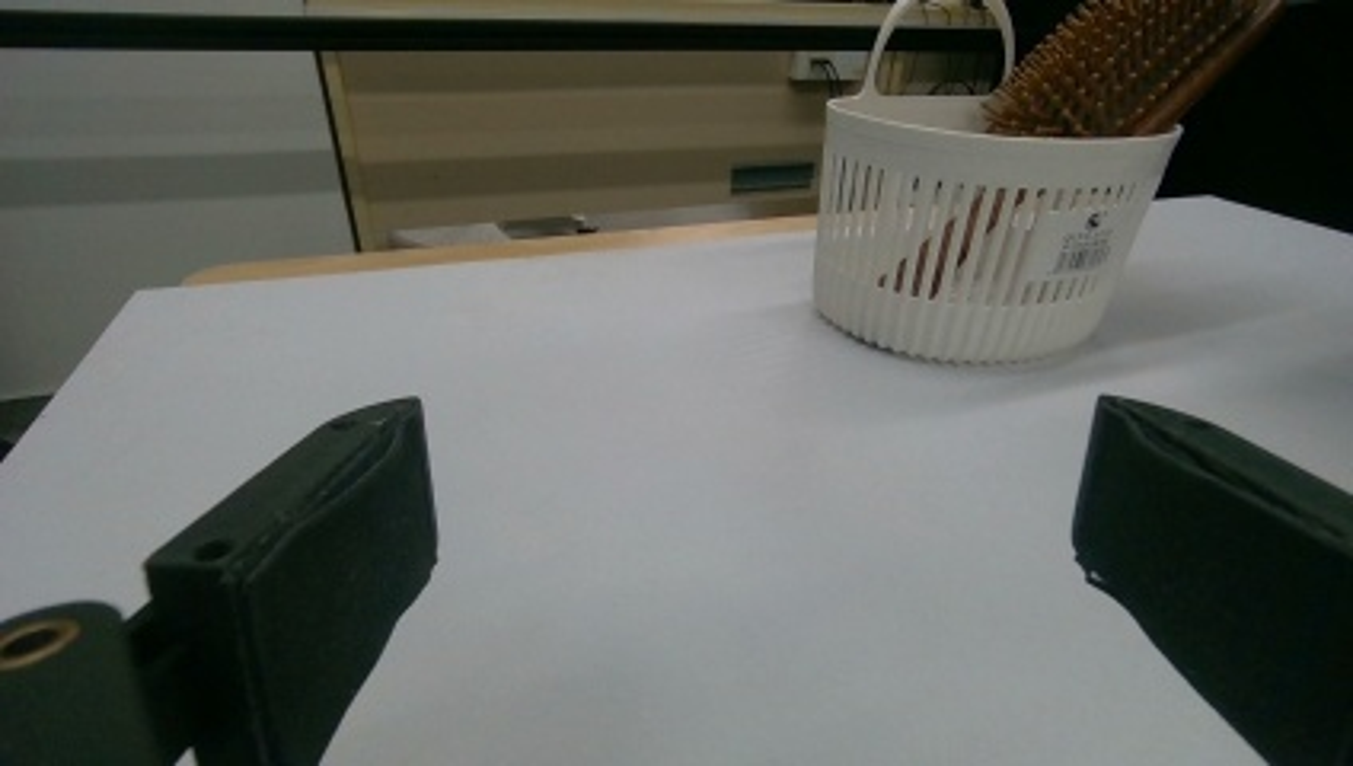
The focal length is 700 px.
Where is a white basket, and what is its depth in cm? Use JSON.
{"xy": [978, 225], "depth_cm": 28.0}
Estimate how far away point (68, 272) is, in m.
1.161
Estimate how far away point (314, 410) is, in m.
0.269
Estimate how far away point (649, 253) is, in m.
0.436
